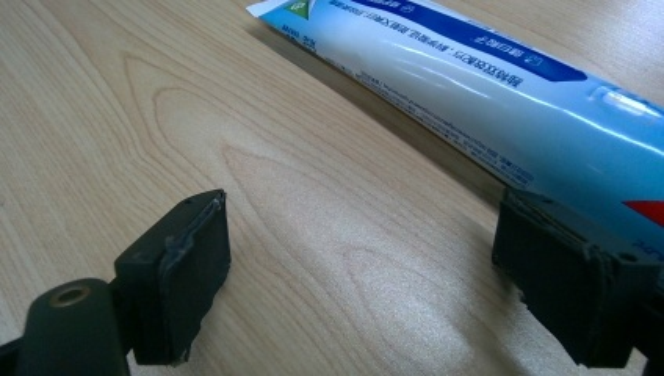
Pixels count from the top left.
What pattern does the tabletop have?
It has a light brown wood-grain pattern.
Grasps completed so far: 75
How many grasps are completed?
75 grasps
What's the extra depth of pixel (38, 39) beyond pixel (83, 177)? Use mm.
Around 36 millimeters, I think.
Less than 60 millimeters between the lens and pixel (293, 91)?
No.
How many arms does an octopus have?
Eight
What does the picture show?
A blue and white tube lies on a wooden-looking surface, with two black gripper fingers in the foreground.
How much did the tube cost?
Can't tell from the photo.
Is it more than 200 millimeters from the camera to the blue-and-white toothpaste tube seen at (484, 94)?
No.
